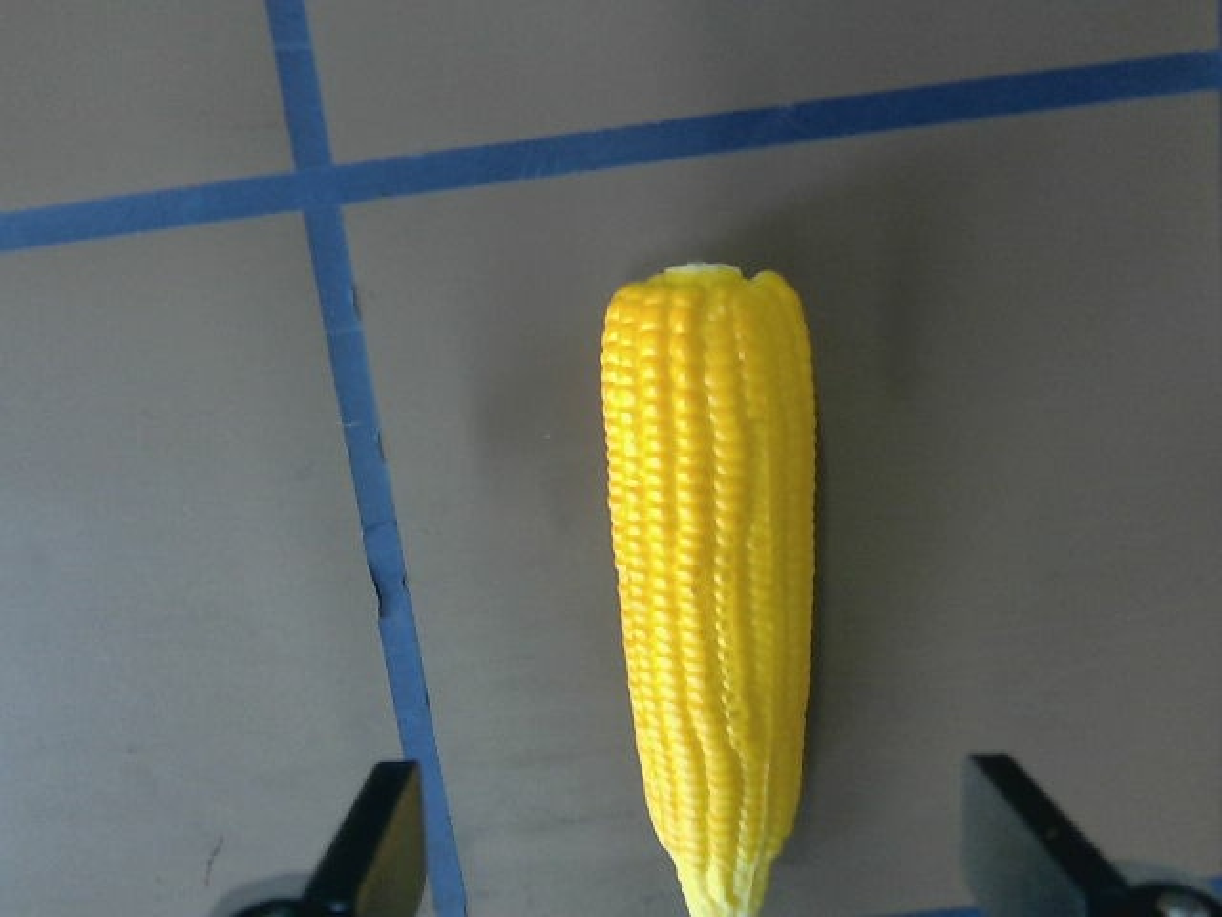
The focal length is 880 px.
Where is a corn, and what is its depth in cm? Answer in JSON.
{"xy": [707, 344], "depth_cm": 19.6}
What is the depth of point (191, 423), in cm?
24.0
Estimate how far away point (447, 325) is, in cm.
23.5
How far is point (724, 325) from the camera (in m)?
0.20
